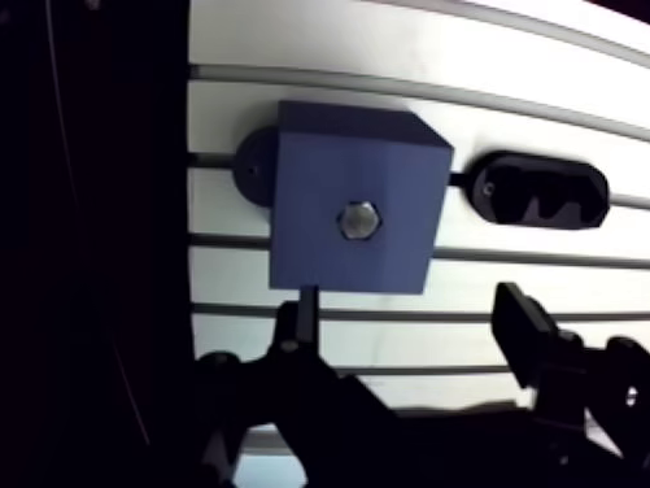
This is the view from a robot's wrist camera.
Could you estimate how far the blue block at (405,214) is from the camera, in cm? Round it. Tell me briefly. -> Depth: 22 cm.
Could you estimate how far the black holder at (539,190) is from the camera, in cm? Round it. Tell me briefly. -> Depth: 26 cm.
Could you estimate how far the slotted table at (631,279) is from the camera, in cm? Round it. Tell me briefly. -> Depth: 34 cm.
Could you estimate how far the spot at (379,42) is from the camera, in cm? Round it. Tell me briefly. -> Depth: 25 cm.
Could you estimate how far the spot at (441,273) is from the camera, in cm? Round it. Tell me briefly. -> Depth: 32 cm.
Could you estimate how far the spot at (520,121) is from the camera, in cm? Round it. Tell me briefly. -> Depth: 27 cm.
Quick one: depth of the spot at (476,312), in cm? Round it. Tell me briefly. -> Maybe 34 cm.
